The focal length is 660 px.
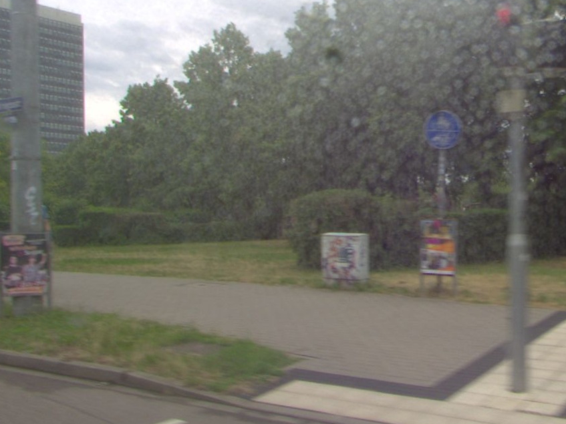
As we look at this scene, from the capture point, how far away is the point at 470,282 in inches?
495

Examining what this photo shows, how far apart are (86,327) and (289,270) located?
7.76 metres

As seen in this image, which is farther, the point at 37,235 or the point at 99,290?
the point at 99,290

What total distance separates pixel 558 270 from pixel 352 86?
471 inches

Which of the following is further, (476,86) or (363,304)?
(476,86)

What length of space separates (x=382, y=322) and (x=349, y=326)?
1.65ft

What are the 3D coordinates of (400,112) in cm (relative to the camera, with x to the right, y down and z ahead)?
(387, -315, 2134)

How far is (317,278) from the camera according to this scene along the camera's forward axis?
43.1 ft

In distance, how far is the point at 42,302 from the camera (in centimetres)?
1063

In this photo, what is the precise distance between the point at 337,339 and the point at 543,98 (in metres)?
18.0

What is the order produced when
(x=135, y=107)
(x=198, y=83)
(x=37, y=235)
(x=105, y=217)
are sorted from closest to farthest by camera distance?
1. (x=37, y=235)
2. (x=105, y=217)
3. (x=198, y=83)
4. (x=135, y=107)

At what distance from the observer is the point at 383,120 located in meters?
20.8

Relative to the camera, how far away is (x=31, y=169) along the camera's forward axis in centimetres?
1058

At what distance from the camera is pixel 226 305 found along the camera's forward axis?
10541mm

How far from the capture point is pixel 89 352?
7747 millimetres

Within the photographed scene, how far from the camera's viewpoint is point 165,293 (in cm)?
1219

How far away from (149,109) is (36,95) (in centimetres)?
5789

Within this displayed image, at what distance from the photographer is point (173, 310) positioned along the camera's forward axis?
1025cm

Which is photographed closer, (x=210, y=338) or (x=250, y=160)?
(x=210, y=338)

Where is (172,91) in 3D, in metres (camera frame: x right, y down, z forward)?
(-10.34, -11.21, 66.81)

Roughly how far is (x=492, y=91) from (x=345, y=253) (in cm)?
1007

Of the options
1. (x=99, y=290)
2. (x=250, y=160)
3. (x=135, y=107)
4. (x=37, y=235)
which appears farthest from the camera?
(x=135, y=107)

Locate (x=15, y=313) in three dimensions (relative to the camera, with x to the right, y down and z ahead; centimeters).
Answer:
(-382, 143, 1049)
